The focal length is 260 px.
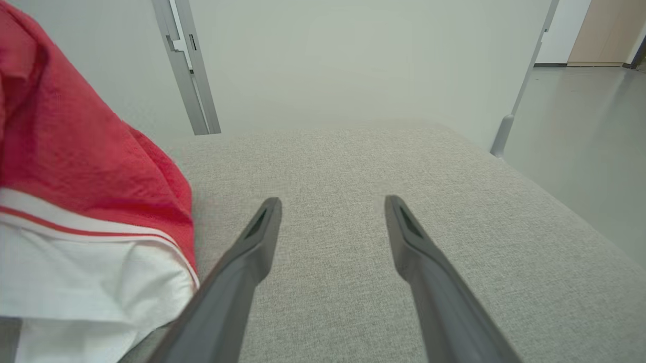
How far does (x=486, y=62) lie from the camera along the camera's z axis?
0.77m

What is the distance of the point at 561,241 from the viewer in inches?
9.79

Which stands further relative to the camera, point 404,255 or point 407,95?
point 407,95

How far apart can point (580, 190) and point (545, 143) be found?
50.8 cm

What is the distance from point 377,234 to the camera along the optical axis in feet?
0.81

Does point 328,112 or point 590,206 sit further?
point 590,206

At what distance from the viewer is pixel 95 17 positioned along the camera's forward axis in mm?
564

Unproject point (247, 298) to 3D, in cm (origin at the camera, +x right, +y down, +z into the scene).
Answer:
(-2.2, 3.4, 7.3)

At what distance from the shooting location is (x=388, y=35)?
688 mm

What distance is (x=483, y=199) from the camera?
11.64 inches

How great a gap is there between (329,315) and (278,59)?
0.66 m

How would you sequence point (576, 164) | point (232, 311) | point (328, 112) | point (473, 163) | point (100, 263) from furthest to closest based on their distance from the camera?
point (576, 164) → point (328, 112) → point (473, 163) → point (100, 263) → point (232, 311)

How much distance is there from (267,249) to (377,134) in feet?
1.27

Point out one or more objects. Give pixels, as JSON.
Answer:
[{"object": "garment", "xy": [77, 169]}]

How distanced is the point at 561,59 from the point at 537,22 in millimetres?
3906

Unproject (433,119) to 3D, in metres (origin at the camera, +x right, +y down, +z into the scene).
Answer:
(0.366, -0.204, 0.850)

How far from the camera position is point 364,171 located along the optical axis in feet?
1.10

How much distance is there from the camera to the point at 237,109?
72.9cm
